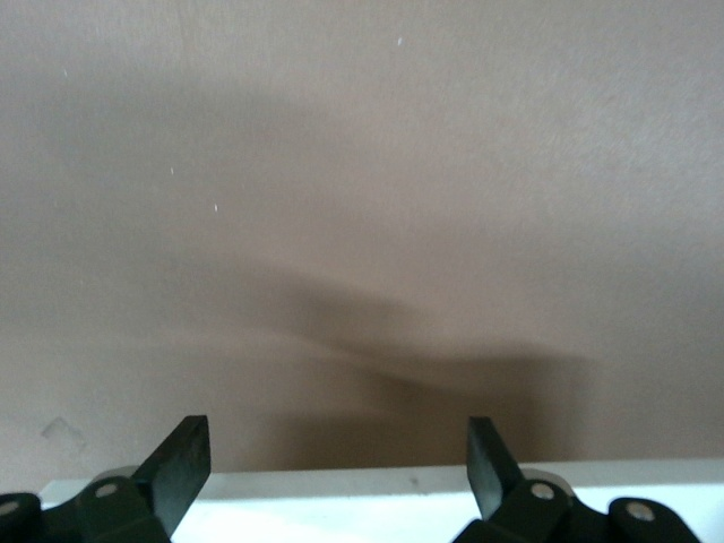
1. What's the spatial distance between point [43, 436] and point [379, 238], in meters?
About 0.235 meters apart.
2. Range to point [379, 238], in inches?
Close to 8.2 inches.
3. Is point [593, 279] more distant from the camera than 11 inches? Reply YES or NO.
NO
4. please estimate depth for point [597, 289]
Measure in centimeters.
The depth is 21.0 centimeters.
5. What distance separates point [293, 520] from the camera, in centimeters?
The camera is 17.7 centimeters from point [293, 520].
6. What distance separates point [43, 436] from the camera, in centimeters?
The camera is 26.0 centimeters from point [43, 436].
